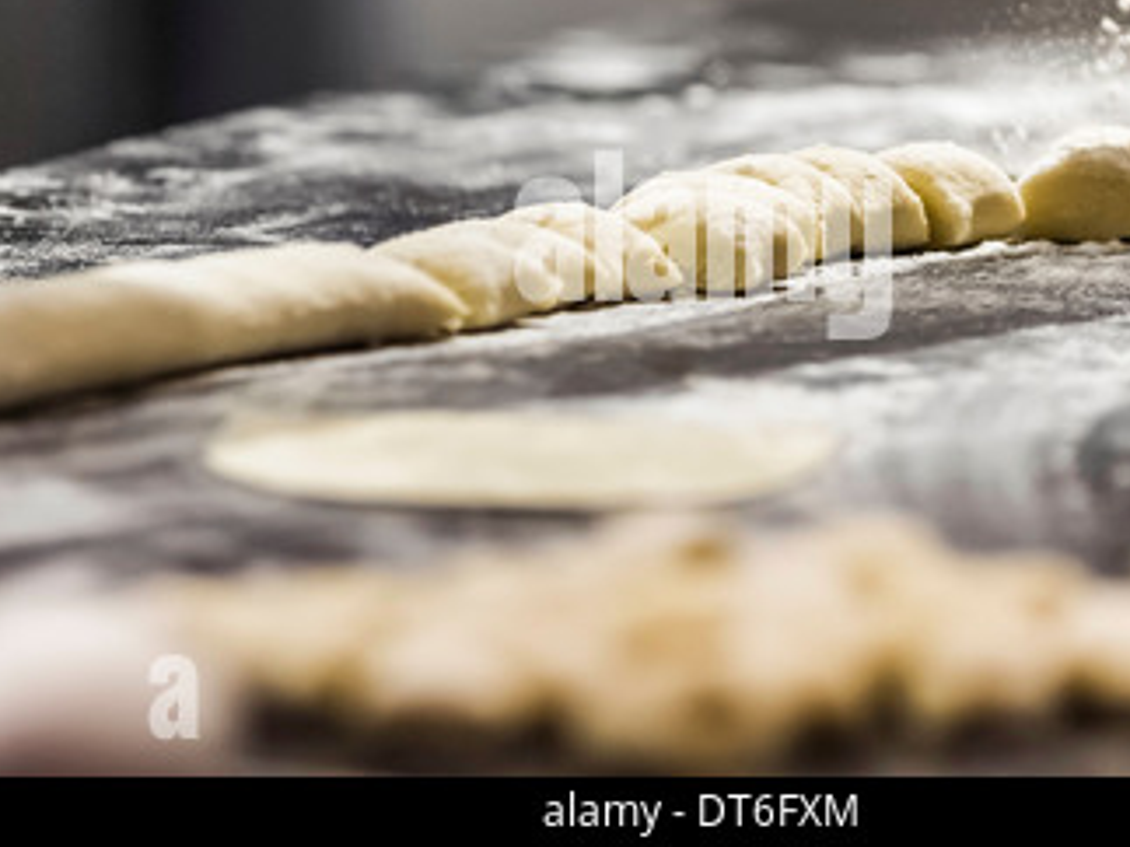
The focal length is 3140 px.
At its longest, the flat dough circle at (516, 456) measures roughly 6.3 inches.
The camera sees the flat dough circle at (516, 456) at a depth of 32.1 inches.
